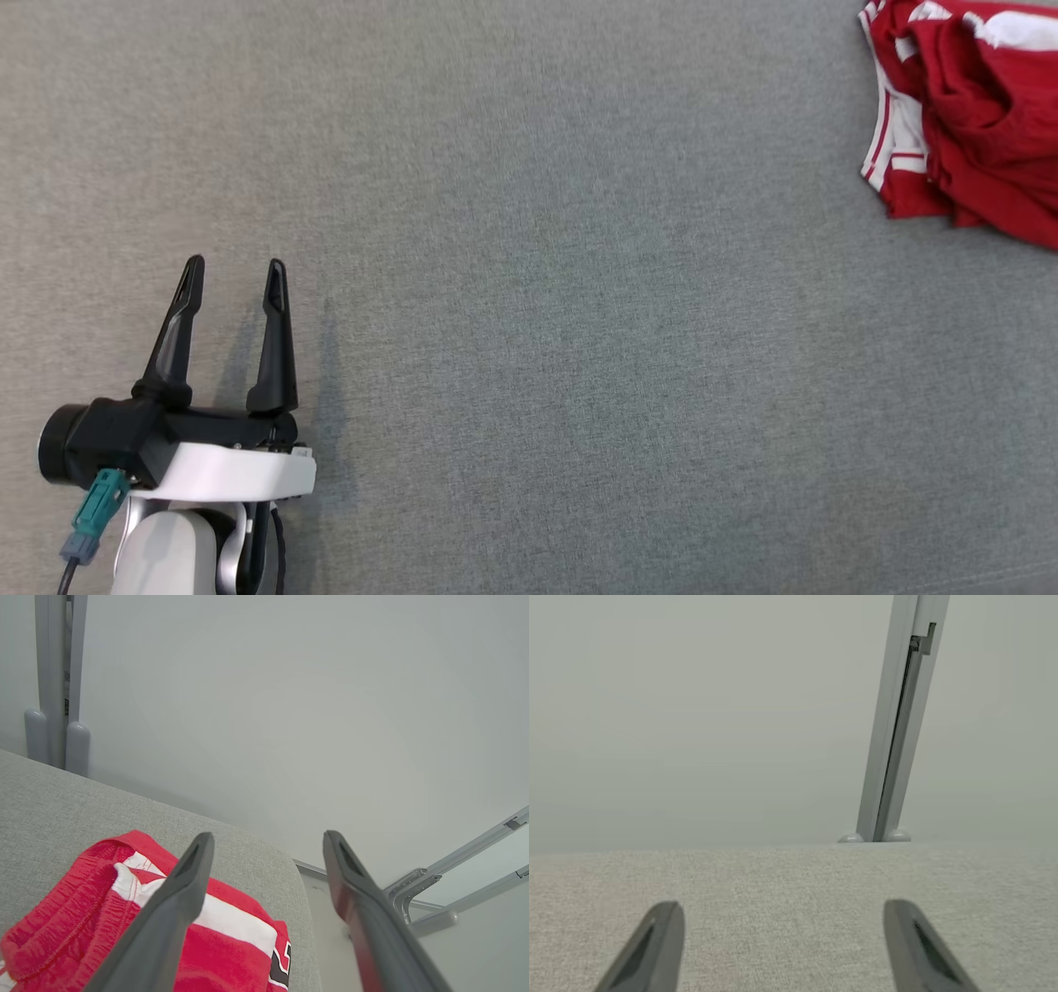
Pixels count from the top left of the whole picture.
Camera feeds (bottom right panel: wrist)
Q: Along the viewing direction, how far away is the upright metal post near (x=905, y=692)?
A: ~646 millimeters
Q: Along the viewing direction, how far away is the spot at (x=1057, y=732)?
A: ~713 millimeters
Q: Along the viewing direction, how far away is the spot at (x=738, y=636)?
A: ~564 millimeters
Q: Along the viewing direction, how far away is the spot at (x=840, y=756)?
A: ~640 millimeters
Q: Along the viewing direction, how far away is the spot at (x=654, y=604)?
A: ~534 millimeters
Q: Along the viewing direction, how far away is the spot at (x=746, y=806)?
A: ~630 millimeters
